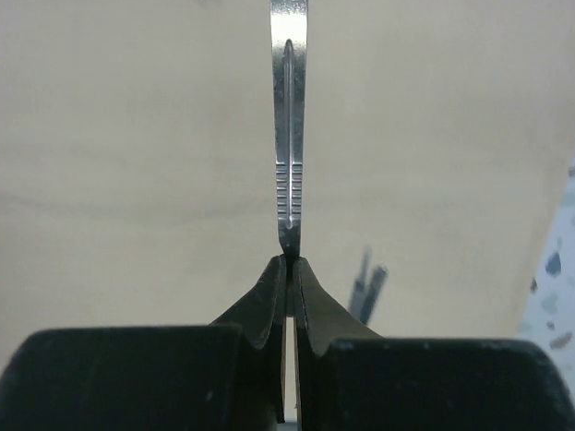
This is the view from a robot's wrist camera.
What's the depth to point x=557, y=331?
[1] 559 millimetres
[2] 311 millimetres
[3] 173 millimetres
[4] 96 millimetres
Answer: 2
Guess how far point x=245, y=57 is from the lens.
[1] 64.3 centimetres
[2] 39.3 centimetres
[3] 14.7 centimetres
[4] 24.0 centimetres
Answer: 4
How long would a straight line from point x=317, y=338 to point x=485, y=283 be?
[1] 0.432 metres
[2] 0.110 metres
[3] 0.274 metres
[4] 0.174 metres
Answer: 3
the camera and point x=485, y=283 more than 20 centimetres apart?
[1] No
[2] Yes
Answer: 2
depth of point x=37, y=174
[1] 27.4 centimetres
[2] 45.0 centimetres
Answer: 1
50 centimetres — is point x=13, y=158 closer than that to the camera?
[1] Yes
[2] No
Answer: 1
